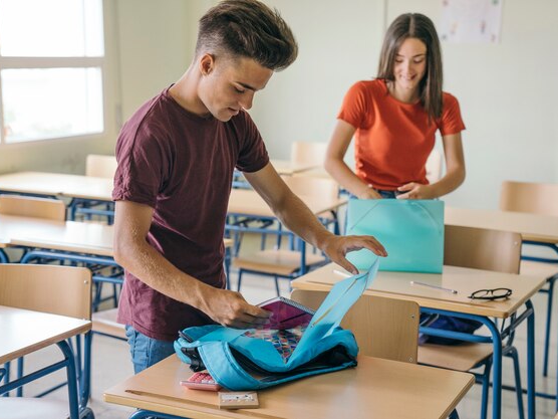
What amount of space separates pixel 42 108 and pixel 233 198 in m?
1.80

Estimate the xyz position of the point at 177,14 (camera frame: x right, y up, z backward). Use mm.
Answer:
(-858, 1640, -6678)

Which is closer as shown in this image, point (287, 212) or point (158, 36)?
point (287, 212)

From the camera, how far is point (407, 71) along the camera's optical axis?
9.59 ft

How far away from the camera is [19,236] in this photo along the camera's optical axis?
3.47m

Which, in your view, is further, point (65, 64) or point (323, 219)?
point (65, 64)

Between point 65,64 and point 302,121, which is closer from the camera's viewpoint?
point 65,64

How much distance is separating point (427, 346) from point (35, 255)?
5.70 feet

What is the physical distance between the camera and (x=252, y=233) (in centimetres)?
679

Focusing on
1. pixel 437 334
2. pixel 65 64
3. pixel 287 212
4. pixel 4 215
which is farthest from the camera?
pixel 65 64

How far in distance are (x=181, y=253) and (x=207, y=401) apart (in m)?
0.34

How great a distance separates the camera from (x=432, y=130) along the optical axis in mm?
3077

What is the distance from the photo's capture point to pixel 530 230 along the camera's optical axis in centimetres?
358

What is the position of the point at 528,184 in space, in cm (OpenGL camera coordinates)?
(140, 14, -446)

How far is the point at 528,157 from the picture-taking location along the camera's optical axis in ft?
19.5

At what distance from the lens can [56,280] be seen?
2.45 m

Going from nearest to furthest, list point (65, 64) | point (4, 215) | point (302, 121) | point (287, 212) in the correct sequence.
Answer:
point (287, 212)
point (4, 215)
point (65, 64)
point (302, 121)

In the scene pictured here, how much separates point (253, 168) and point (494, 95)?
439cm

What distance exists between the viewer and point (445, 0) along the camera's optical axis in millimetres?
5948

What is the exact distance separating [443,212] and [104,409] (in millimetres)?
1640

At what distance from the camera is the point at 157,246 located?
5.75 ft

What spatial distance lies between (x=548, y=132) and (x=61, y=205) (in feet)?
12.2

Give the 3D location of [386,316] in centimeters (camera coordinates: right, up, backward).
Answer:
(29, -29, -216)
